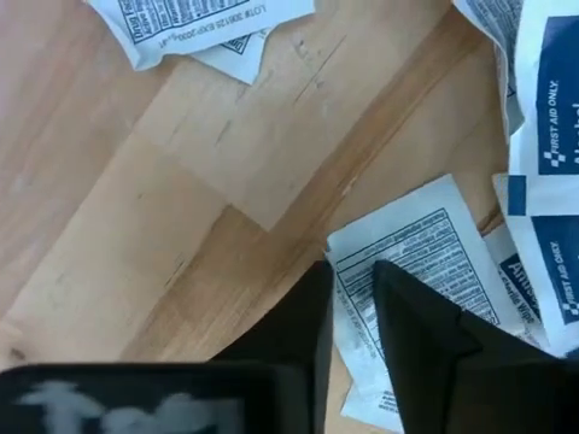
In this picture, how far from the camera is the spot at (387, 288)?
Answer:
4in
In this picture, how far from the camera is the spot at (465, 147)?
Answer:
4in
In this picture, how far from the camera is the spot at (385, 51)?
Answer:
4in
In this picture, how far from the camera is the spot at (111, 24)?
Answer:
4in
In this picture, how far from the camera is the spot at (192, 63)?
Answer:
4in
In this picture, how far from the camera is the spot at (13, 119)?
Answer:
4in
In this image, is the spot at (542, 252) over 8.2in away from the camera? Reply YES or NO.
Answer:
NO
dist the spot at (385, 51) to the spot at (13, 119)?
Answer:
4in
